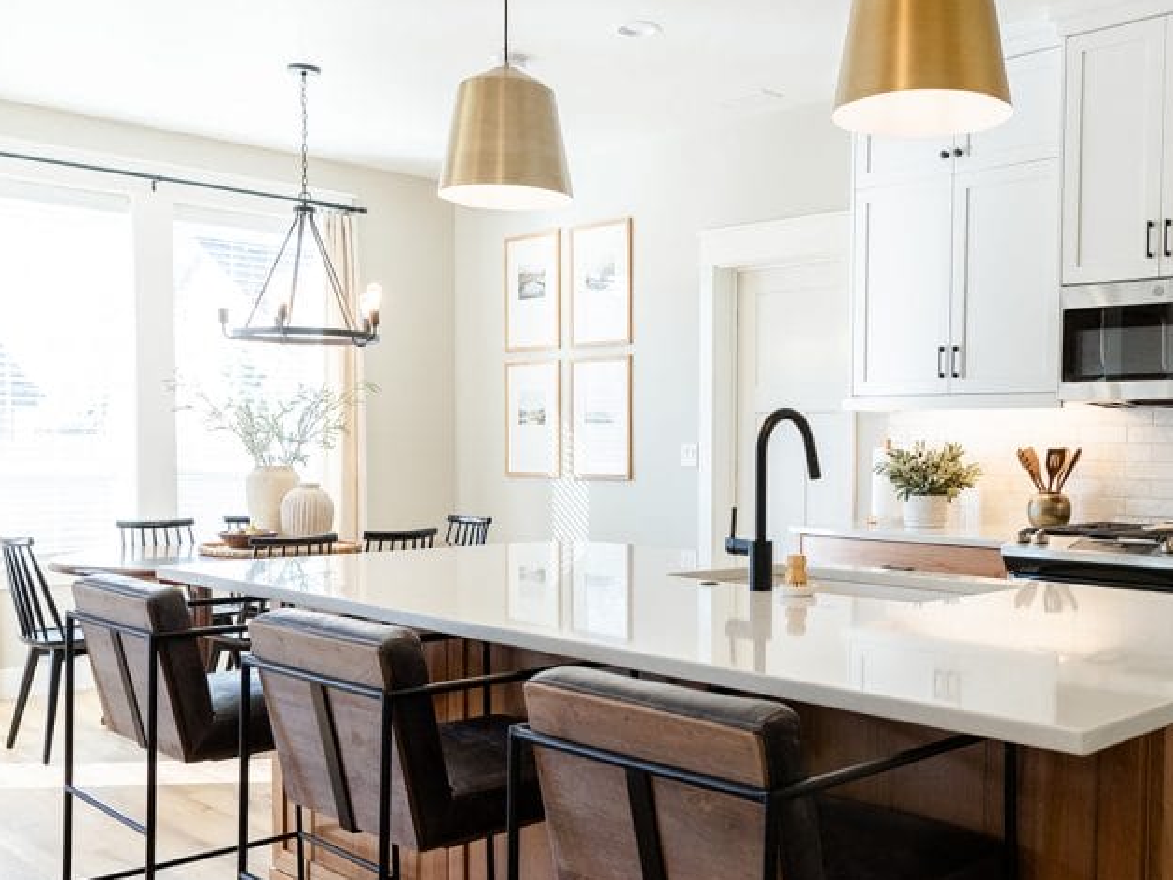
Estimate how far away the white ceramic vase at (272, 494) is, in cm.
514.5
